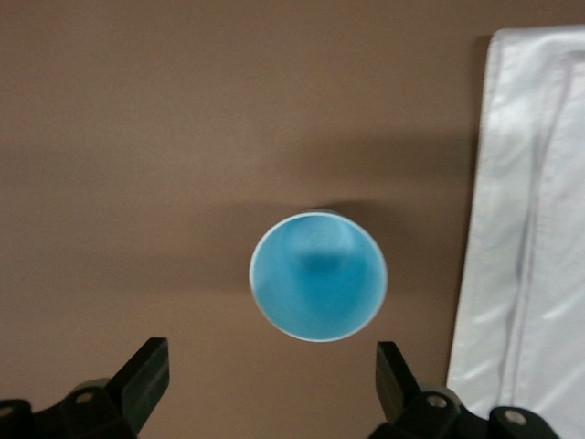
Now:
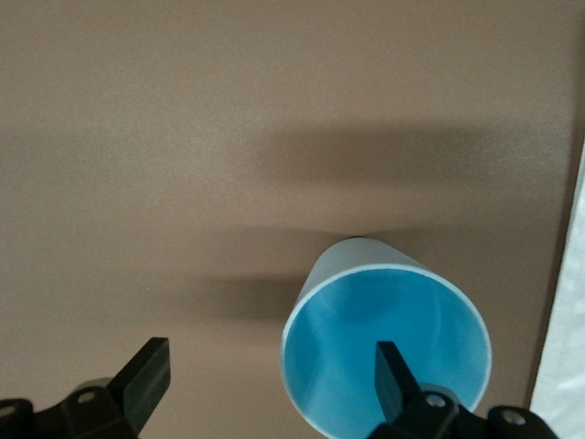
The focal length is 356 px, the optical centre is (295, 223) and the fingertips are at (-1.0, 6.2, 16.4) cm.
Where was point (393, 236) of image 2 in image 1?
[344, 208]
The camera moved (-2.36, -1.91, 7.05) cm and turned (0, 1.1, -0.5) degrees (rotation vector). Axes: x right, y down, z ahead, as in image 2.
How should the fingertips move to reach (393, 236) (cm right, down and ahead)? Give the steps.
Match in image 1: (344, 208)
Lens distortion: small
With the camera's turn undone = (344, 208) rotated by (0, -1.1, 0.5) degrees = (337, 208)
Disparity in x = 337 - 393 = -56 px
Pixels from centre = 337 - 295 = 42 px
Depth = (focal length × move right - pixels from centre × move ahead) / disparity = (356 × (-2.36) - 42 × 7.05) / (-56) = (-840.16 - 296.1) / (-56) = -1136.26 / (-56) = 20.3 cm
Right of the camera = (x - centre x) × depth / focal length = (393 - 295) × 20.3 / 356 = 5.6 cm
Down from the camera = (y - centre y) × depth / focal length = (236 - 223) × 20.3 / 356 = 0.7 cm
From the fingertips = (right, down, depth) - fingertips = (5.6, 0.7, 20.3) - (-1.0, 6.2, 16.4) = (6.6, -5.5, 3.9) cm
If I closed now, would that point be between the fingertips? no
